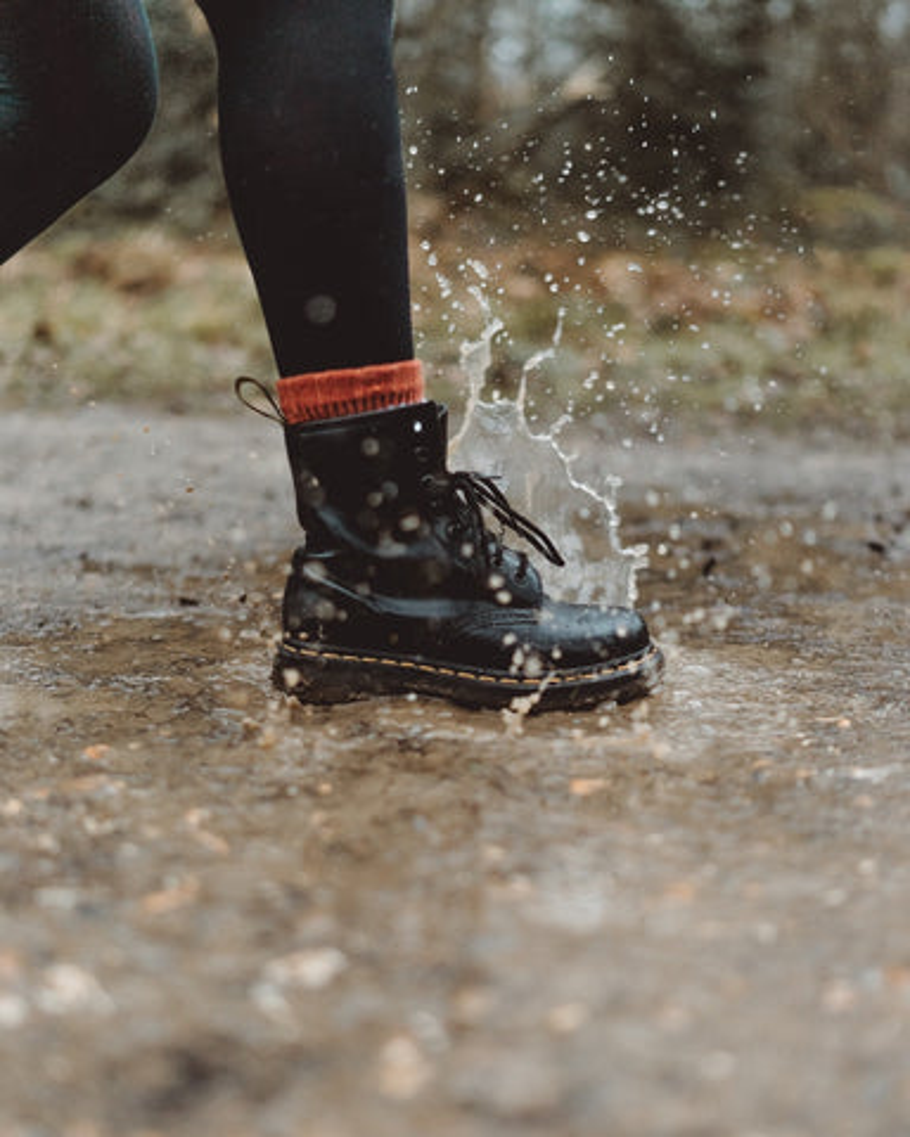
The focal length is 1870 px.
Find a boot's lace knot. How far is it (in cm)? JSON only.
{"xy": [498, 505], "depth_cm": 143.1}
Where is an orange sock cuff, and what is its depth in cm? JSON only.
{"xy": [349, 392], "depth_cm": 131.8}
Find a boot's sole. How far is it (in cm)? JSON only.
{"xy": [458, 678], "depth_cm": 135.5}
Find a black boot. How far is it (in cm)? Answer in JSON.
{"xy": [430, 583], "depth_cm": 136.4}
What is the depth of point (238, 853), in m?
1.106
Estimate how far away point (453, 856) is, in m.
1.106
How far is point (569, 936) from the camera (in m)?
1.025
